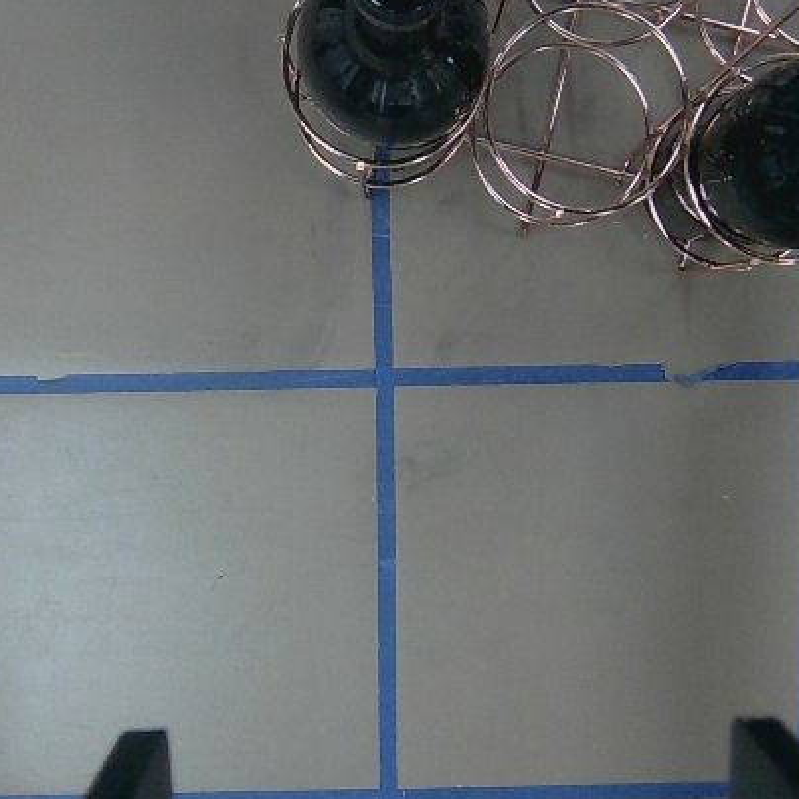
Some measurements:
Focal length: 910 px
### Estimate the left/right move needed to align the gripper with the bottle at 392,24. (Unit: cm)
0.8 cm left

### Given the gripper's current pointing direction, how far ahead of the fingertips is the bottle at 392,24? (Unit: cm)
Around 9.9 cm

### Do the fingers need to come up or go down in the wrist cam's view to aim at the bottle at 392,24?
Up

